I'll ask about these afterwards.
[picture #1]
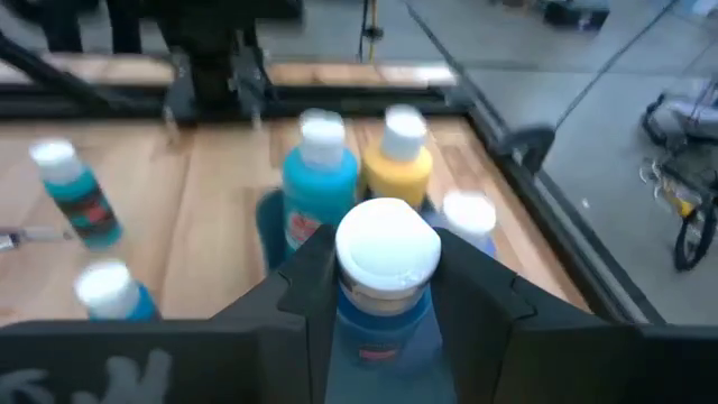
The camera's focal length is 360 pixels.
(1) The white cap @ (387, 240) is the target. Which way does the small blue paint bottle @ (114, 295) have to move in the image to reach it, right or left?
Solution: right
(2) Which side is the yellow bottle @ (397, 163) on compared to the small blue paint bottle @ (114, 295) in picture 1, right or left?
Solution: right
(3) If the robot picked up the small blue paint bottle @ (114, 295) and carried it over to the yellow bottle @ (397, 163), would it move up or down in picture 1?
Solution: up
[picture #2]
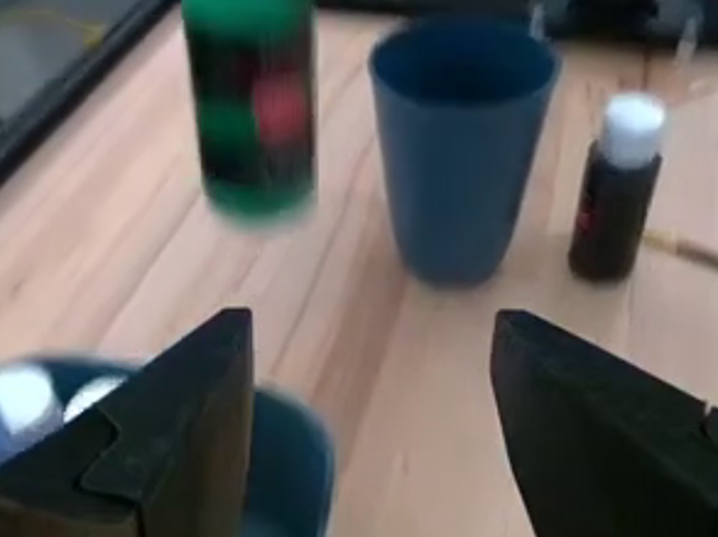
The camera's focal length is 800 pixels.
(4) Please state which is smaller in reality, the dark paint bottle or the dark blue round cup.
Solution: dark paint bottle
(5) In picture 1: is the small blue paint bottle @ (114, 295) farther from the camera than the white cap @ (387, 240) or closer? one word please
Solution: farther
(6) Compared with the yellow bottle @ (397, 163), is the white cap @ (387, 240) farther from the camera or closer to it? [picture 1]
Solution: closer
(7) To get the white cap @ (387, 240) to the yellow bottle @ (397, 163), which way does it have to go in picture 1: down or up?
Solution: up
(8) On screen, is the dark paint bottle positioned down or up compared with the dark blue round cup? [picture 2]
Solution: down
